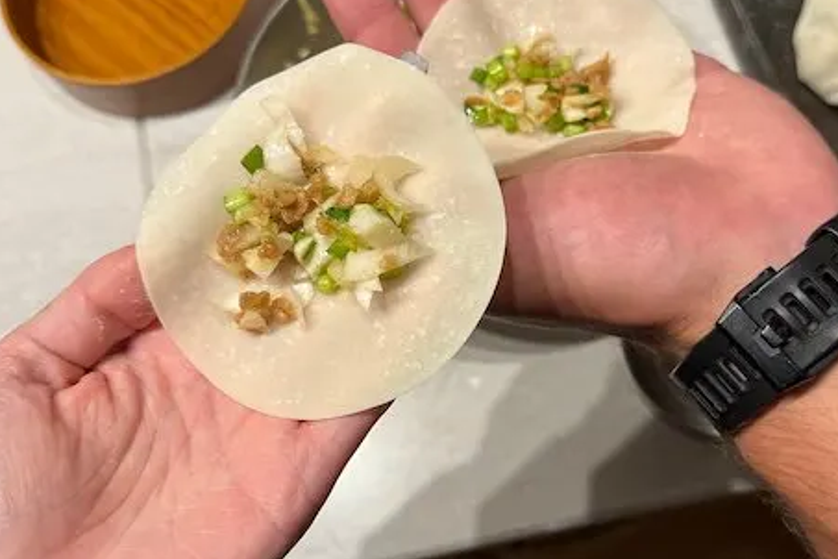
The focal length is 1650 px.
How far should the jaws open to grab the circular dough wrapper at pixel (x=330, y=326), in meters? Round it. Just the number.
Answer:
0.09
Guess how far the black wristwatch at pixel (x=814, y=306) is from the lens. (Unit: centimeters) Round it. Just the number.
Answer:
38
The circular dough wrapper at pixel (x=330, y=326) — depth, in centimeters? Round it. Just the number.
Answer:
40
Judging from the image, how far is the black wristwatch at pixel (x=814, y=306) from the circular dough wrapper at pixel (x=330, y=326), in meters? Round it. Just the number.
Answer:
0.12
